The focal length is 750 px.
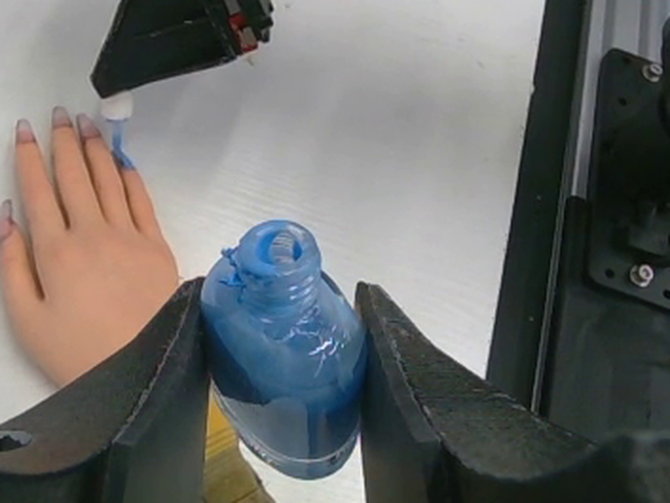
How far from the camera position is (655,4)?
23.63 inches

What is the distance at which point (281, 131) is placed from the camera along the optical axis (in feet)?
1.518

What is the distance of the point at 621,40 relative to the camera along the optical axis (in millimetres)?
572

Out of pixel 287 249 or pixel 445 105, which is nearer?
pixel 287 249

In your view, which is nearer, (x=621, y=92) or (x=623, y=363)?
(x=623, y=363)

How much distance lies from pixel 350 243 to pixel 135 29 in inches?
6.81

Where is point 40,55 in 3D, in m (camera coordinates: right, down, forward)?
(-0.179, -0.119, 0.438)

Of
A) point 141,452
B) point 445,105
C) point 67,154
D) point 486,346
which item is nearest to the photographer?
point 141,452

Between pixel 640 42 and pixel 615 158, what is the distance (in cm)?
13.8

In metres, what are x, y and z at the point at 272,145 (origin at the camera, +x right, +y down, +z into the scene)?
(-0.039, -0.066, 0.457)

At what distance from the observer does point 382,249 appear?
449mm

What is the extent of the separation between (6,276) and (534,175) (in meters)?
0.335

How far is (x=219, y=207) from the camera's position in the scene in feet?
1.415

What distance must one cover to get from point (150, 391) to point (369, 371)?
28 mm

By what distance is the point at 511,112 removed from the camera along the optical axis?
1.695ft

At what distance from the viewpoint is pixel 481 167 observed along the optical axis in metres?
0.491

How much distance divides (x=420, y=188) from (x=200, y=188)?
0.454 ft

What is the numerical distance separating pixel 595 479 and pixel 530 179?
0.483 metres

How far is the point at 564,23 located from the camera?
569 millimetres

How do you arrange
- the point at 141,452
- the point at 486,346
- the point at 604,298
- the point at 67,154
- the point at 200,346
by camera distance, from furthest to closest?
the point at 604,298 > the point at 486,346 > the point at 67,154 > the point at 200,346 > the point at 141,452

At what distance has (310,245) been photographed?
0.118 metres

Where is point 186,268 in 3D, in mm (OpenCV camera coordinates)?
(-82, 9, 411)

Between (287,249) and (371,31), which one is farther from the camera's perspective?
(371,31)
